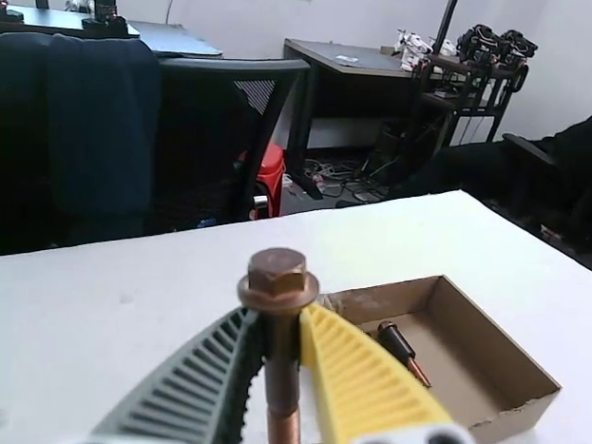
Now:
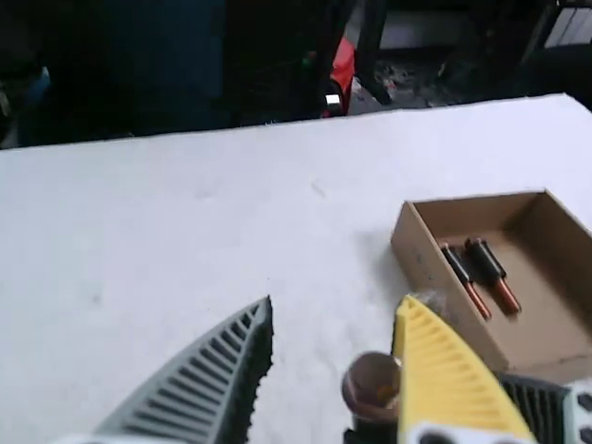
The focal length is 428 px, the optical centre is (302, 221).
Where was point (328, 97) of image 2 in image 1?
[256, 198]
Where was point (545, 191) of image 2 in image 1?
[443, 275]
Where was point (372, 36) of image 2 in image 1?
[299, 140]
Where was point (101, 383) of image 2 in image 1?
out of view
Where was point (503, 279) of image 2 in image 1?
[412, 358]
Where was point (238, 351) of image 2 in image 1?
on the gripper
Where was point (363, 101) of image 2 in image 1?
[294, 195]
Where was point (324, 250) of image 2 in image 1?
hidden
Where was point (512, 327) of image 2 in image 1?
hidden
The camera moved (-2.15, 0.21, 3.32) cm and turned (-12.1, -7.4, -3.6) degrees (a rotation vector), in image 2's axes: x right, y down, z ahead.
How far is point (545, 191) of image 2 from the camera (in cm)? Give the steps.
Same point in image 1: (443, 275)
Lens distortion: small
Corrected for the turn = (443, 275) rotated by (12.1, 7.4, 3.6) degrees = (505, 196)
Parallax in x = 505 - 545 = -40 px
Pixels from centre = 505 - 302 = 203 px
Depth = (focal length * move right - pixels from centre * move ahead) / parallax = (428 * (-2.15) - 203 * 3.32) / (-40) = (-920.2 - 673.96) / (-40) = -1594.16 / (-40) = 39.9 cm
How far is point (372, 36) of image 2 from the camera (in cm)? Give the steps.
Same point in image 1: (299, 140)
Lens distortion: small
Corrected for the turn = (299, 140) rotated by (12.1, 7.4, 3.6) degrees = (365, 41)
Parallax in x = 365 - 372 = -7 px, too small to triangulate
Estimated depth ~ 223.7 cm
